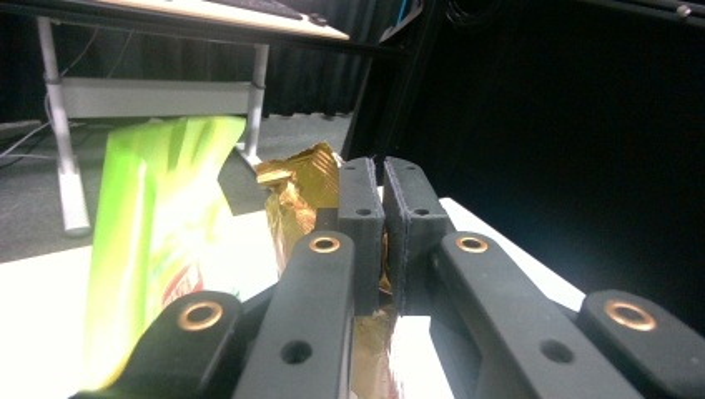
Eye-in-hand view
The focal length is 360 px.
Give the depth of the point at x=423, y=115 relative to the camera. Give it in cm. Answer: ~140 cm
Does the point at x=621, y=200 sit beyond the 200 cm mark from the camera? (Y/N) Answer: N
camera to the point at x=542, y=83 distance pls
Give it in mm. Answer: ~1037 mm
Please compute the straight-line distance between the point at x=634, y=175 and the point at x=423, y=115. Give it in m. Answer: ~0.72 m
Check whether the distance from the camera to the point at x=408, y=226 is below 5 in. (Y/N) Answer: Y
